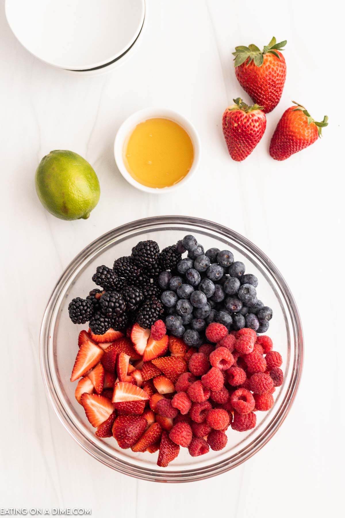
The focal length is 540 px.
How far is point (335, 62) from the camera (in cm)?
49.1
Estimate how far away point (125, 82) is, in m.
0.483
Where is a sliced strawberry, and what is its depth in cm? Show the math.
Location: (86, 359)
Endpoints: (72, 381), (95, 344)
Span in the image = √((95 − 72)² + (381 − 344)²) = 44 px
True span ≈ 3.4 cm
Distance = focal length × true span / span in the image = 540 × 3.4 / 44 = 41.7 cm
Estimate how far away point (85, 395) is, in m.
0.404
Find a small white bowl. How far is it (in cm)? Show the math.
Location: (130, 128)
Endpoints: (113, 147), (199, 142)
Span in the image = √((199 − 113)² + (147 − 142)²) = 86 px
True span ≈ 7.4 cm
Distance = focal length × true span / span in the image = 540 × 7.4 / 86 = 46.5 cm
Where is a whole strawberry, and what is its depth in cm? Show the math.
Location: (262, 72)
Endpoints: (255, 45), (269, 111)
Span in the image = √((269 − 255)² + (111 − 45)²) = 67 px
True span ≈ 5.8 cm
Distance = focal length × true span / span in the image = 540 × 5.8 / 67 = 46.7 cm
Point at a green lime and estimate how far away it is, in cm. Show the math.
Location: (66, 185)
Endpoints: (49, 154), (86, 218)
Span in the image = √((86 − 49)² + (218 − 154)²) = 74 px
True span ≈ 6.0 cm
Distance = focal length × true span / span in the image = 540 × 6.0 / 74 = 43.8 cm
